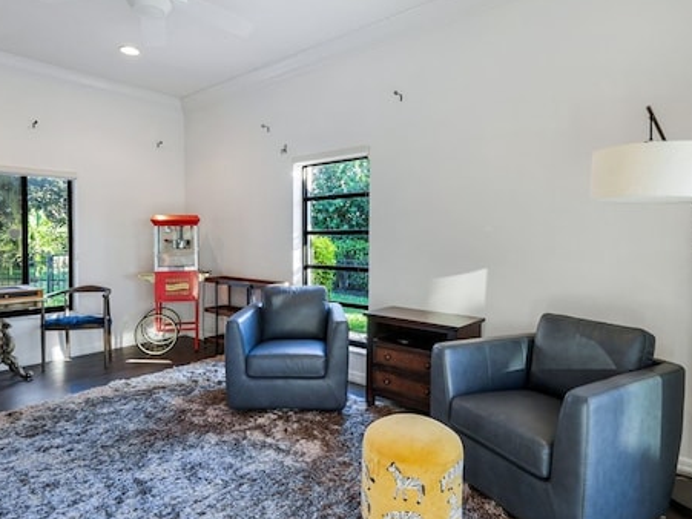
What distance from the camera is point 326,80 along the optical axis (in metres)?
4.20

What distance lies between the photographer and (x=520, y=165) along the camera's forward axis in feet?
10.2

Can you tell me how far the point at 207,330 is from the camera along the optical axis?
561 cm

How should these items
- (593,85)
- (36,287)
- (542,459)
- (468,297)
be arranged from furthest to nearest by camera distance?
1. (36,287)
2. (468,297)
3. (593,85)
4. (542,459)

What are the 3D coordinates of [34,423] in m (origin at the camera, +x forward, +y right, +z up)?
(3.02, -2.13, -1.11)

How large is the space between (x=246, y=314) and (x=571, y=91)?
8.80 ft

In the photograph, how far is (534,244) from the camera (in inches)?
121

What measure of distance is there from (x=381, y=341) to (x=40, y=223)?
12.4 feet

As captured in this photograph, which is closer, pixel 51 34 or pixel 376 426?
pixel 376 426

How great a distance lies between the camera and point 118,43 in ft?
12.9

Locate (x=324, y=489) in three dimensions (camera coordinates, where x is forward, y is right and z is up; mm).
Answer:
(2317, -115, -1153)

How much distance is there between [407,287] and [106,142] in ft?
12.5

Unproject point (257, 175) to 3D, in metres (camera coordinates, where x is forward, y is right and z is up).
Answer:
(4.91, -0.99, 0.92)

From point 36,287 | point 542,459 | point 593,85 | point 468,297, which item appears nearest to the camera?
point 542,459

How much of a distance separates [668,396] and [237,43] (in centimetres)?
398

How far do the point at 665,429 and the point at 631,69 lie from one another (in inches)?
76.4

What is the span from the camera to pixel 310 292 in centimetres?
374

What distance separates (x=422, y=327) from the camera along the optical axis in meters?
3.16

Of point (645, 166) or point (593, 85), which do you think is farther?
point (593, 85)

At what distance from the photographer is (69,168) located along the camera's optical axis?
4.70 meters

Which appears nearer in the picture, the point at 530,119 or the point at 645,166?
the point at 645,166

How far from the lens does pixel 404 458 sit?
1756 mm

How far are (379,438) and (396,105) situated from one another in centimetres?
273
